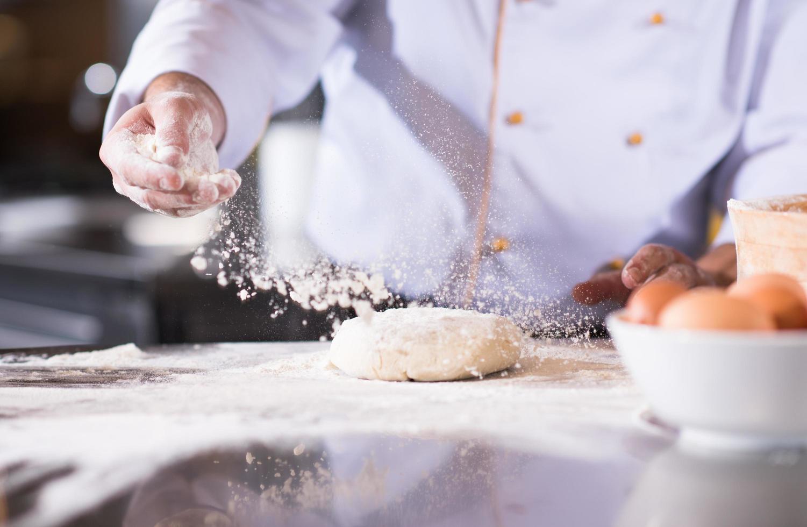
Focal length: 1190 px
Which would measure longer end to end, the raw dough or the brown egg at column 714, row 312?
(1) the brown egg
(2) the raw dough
(2)
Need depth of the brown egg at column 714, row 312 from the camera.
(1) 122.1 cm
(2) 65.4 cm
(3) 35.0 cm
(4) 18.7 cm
(2)
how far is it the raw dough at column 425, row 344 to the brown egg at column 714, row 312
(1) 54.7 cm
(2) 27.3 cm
(2)
